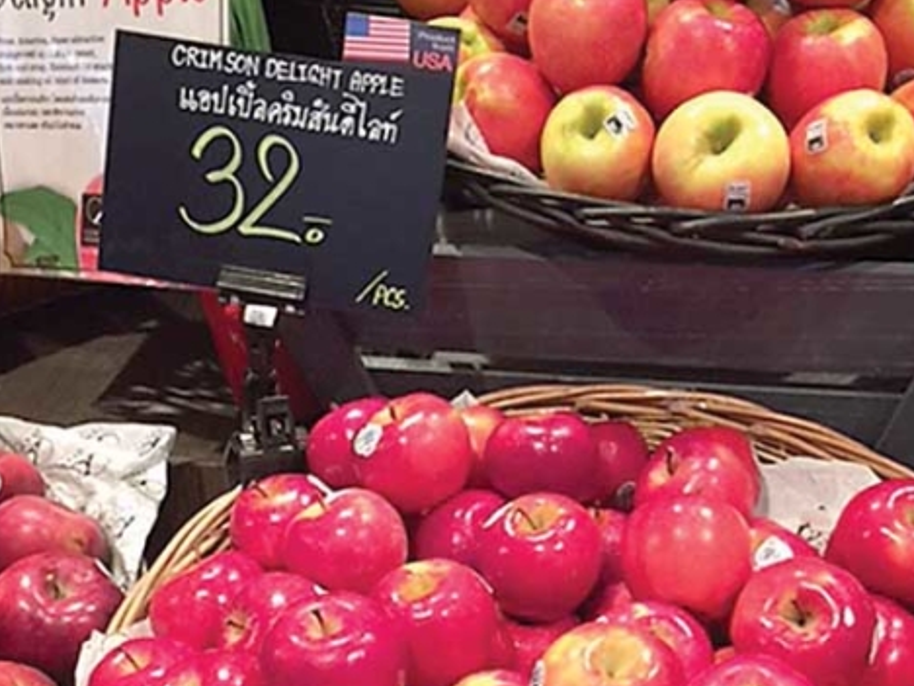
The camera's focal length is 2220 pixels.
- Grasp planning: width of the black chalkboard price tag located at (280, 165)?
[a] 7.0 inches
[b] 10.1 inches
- [a]
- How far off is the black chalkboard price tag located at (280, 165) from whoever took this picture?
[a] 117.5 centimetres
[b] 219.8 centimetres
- [a]
